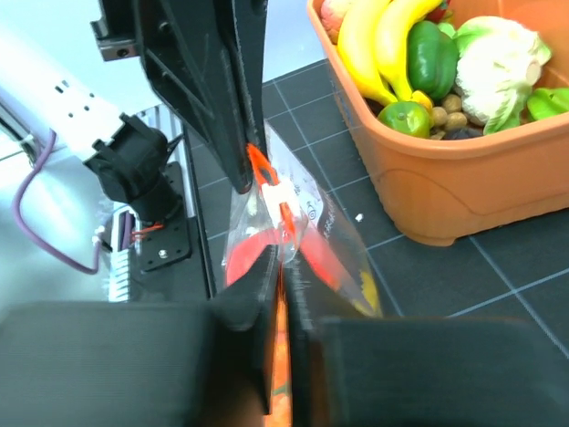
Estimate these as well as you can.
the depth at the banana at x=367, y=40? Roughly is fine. ~0.38 m
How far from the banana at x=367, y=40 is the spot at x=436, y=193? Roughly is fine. ~0.19 m
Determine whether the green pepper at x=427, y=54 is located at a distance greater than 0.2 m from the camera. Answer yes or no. yes
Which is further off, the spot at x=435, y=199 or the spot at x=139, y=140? the spot at x=139, y=140
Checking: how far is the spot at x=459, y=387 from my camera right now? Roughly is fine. ~0.03 m
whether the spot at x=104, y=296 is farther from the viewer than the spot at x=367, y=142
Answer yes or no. yes
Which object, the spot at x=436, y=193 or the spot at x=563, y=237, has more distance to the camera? the spot at x=563, y=237
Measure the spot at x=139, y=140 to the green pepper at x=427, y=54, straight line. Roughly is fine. ~0.34 m
